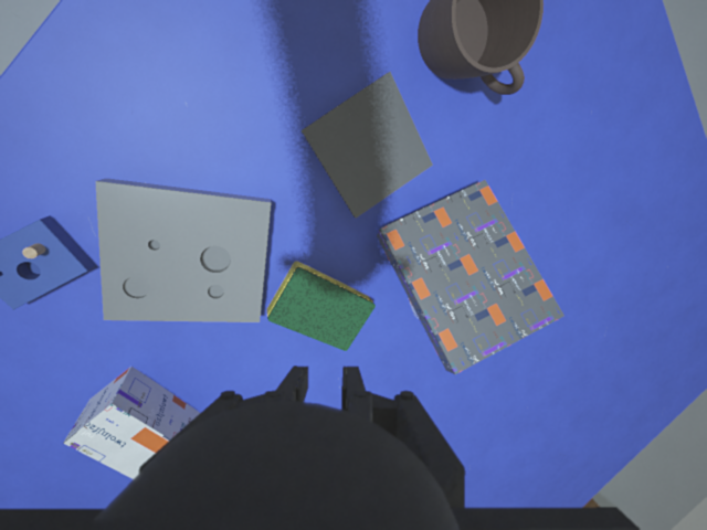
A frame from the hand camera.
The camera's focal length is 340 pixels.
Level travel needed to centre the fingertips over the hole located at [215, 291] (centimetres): 8.1 centimetres
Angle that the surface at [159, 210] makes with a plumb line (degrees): 90 deg
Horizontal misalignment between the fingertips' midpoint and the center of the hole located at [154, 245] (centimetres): 11.4 centimetres
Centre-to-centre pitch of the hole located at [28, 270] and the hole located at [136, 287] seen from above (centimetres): 8.2 centimetres
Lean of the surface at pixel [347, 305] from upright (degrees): 90 deg
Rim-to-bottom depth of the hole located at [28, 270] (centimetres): 1.5 centimetres
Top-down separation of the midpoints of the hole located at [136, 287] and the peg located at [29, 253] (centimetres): 7.9 centimetres
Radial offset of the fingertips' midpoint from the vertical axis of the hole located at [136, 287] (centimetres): 13.9 centimetres
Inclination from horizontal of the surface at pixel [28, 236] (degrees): 0 deg
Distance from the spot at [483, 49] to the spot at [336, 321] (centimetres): 32.2 centimetres
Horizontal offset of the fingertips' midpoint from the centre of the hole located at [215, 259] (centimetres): 6.5 centimetres
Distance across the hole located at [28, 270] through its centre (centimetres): 1.7 centimetres
